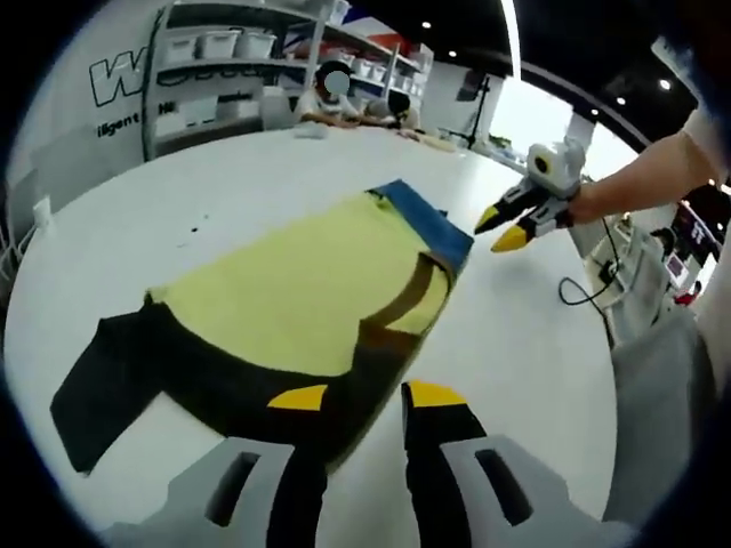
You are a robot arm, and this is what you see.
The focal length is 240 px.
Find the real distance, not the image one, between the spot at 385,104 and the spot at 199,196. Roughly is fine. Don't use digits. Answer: Two hundred forty-one centimetres
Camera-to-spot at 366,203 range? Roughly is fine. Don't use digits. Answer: Thirty-six centimetres
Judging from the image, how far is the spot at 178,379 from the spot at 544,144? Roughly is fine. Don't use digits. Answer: Forty-five centimetres
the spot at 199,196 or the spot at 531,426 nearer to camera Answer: The spot at 531,426
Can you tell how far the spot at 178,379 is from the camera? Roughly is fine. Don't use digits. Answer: Eleven centimetres
